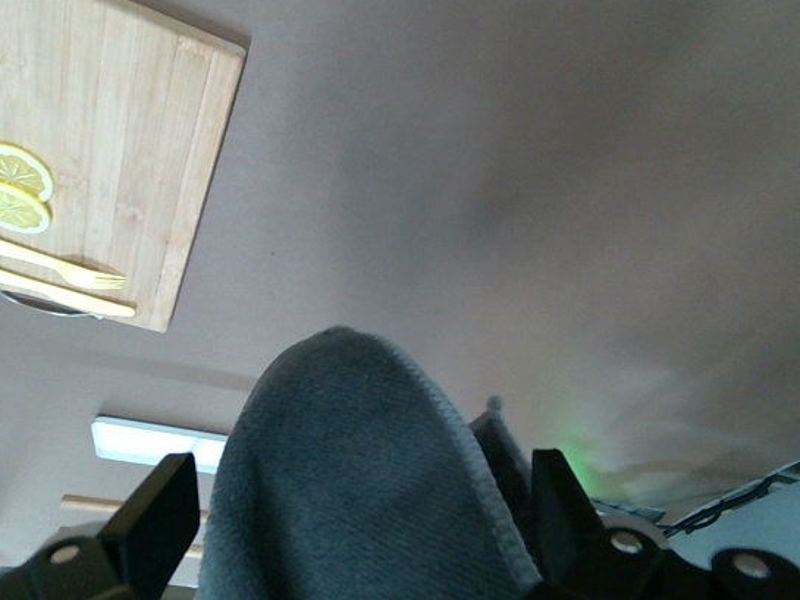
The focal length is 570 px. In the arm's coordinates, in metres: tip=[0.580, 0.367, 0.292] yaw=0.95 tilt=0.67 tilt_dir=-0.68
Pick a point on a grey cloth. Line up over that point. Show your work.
Grey cloth: at (358, 484)
Going straight down, the gripper lands at: (403, 28)
Error right in the image ≈ -0.003 m
Error up in the image ≈ -0.020 m
Image right, in the arm's axes = (cos(yaw), sin(yaw)) = (cos(0.95), sin(0.95)) = (0.582, 0.813)
Image up, in the arm's axes = (-sin(yaw), cos(yaw)) = (-0.813, 0.582)
Move = error right × image right + error up × image up = -0.003 × (0.582, 0.813) + (-0.020) × (-0.813, 0.582) = (0.015, -0.014) m
New position = tip + move = (0.580, 0.367) + (0.015, -0.014) = (0.595, 0.353) m
Length of the move = √(0.015² + (-0.014)²) = 0.021 m
Lined up already (within 0.02 m)? 0.021 ≥ 0.02, so no
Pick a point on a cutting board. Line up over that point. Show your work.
Cutting board: at (80, 116)
Going straight down, the gripper lands at: (403, 28)
Error right in the image ≈ -0.230 m
Error up in the image ≈ -0.058 m
Image right, in the arm's axes = (cos(yaw), sin(yaw)) = (cos(0.95), sin(0.95)) = (0.582, 0.813)
Image up, in the arm's axes = (-sin(yaw), cos(yaw)) = (-0.813, 0.582)
Move = error right × image right + error up × image up = -0.230 × (0.582, 0.813) + (-0.058) × (-0.813, 0.582) = (-0.087, -0.221) m
New position = tip + move = (0.580, 0.367) + (-0.087, -0.221) = (0.493, 0.146) m
Length of the move = √((-0.087)² + (-0.221)²) = 0.238 m
Lined up already (within 0.02 m)? 0.238 ≥ 0.02, so no
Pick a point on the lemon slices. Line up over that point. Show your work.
Lemon slices: at (8, 191)
Going straight down, the gripper lands at: (403, 28)
Error right in the image ≈ -0.316 m
Error up in the image ≈ -0.125 m
Image right, in the arm's axes = (cos(yaw), sin(yaw)) = (cos(0.95), sin(0.95)) = (0.582, 0.813)
Image up, in the arm's axes = (-sin(yaw), cos(yaw)) = (-0.813, 0.582)
Move = error right × image right + error up × image up = -0.316 × (0.582, 0.813) + (-0.125) × (-0.813, 0.582) = (-0.082, -0.330) m
New position = tip + move = (0.580, 0.367) + (-0.082, -0.330) = (0.498, 0.037) m
Length of the move = √((-0.082)² + (-0.330)²) = 0.340 m
Lined up already (within 0.02 m)? 0.340 ≥ 0.02, so no
